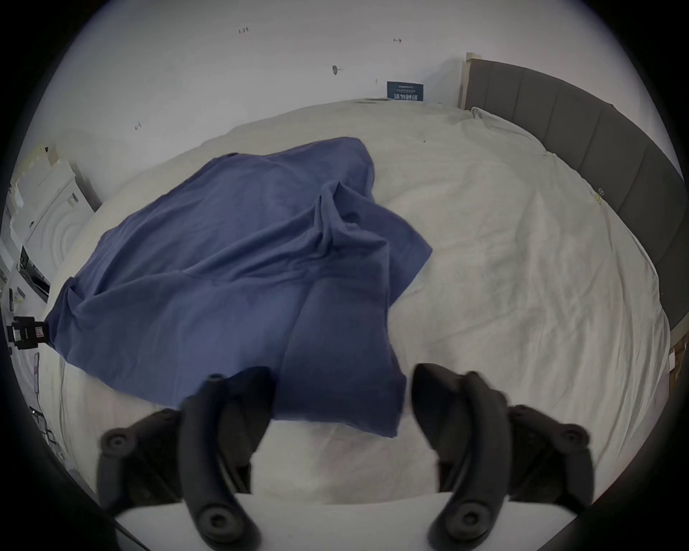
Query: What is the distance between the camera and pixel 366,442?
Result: 9.7 cm
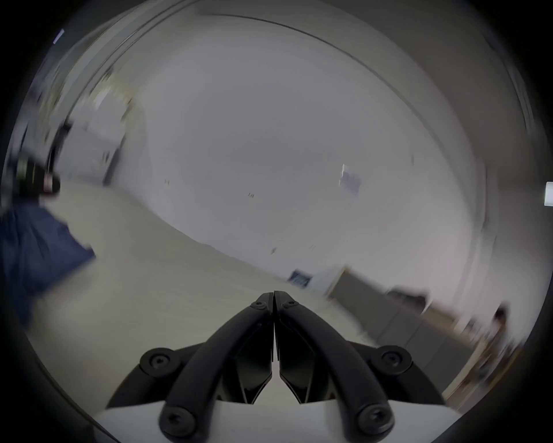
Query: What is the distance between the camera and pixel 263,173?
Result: 116.4 cm
